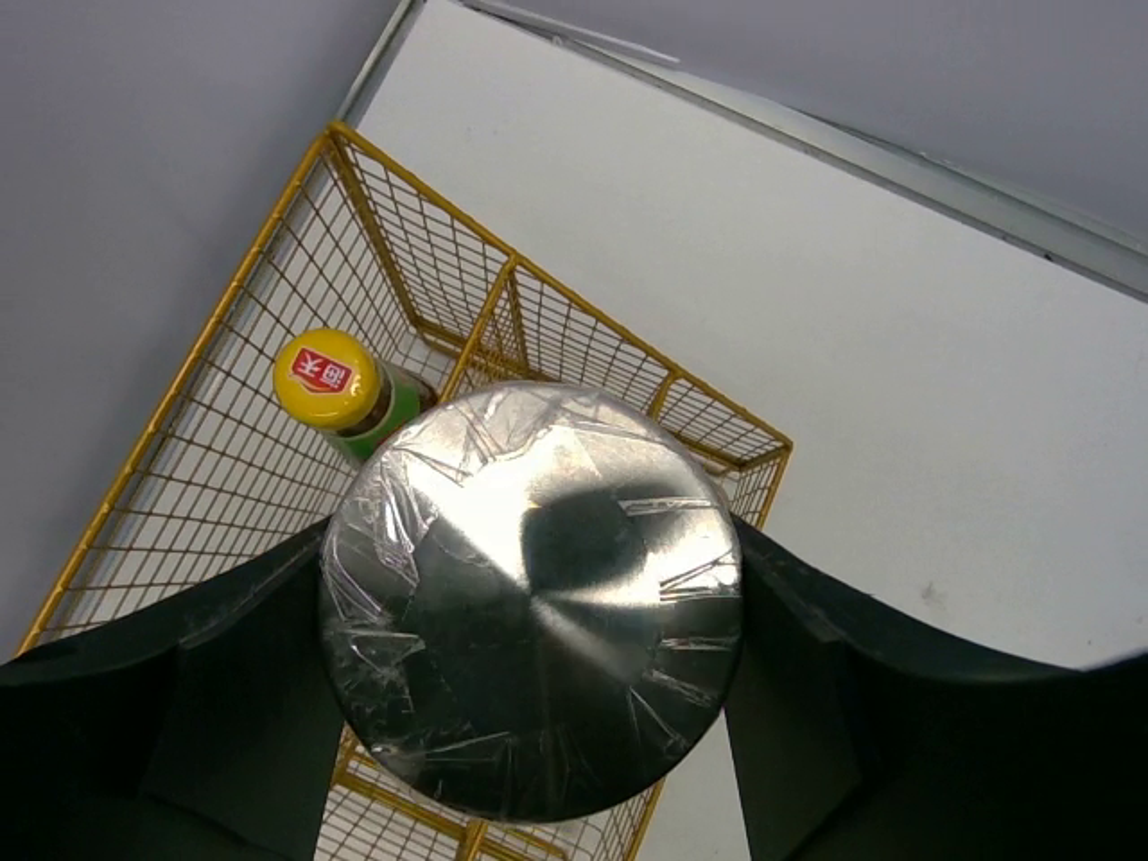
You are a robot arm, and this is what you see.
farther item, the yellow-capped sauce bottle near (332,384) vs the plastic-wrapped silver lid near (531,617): The yellow-capped sauce bottle.
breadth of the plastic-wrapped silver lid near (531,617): 6.5 centimetres.
